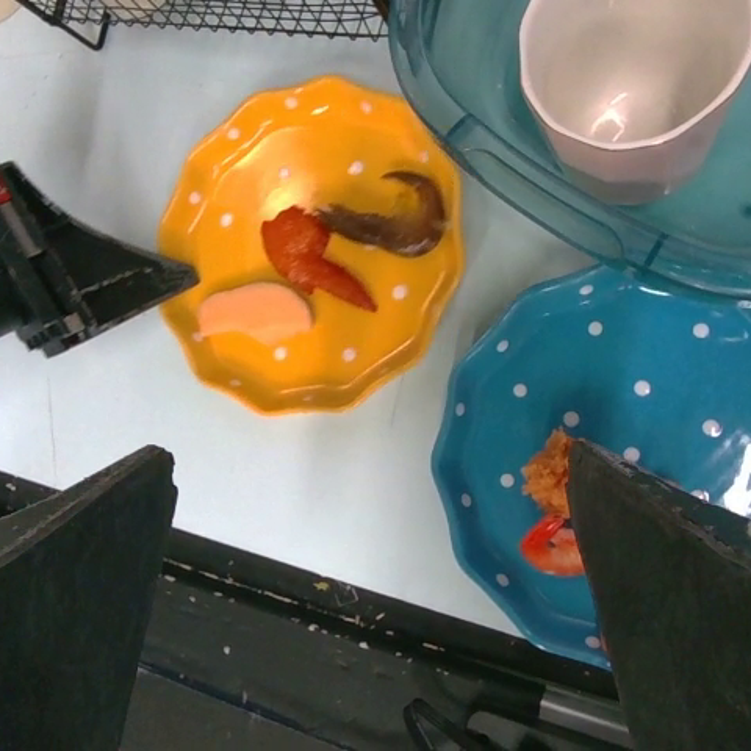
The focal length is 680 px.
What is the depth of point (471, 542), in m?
0.344
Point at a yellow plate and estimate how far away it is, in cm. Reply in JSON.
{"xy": [304, 149], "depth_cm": 40.1}
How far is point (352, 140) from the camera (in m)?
0.391
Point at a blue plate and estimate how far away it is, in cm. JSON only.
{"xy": [714, 390], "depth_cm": 31.7}
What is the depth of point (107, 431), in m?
0.455
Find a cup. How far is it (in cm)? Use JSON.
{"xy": [636, 63], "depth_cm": 31.2}
